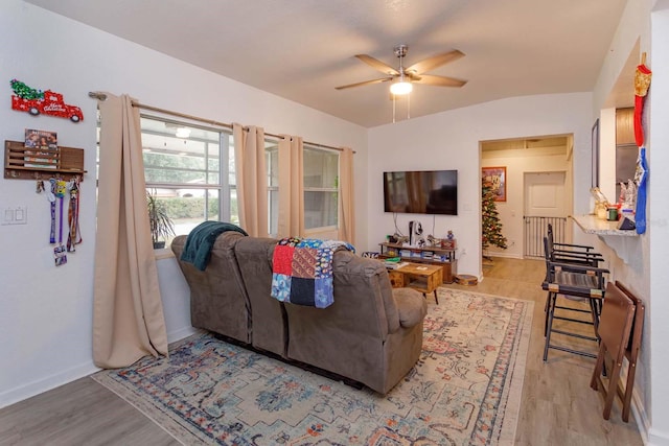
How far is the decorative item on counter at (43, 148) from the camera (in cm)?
232.0
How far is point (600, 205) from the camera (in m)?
3.027
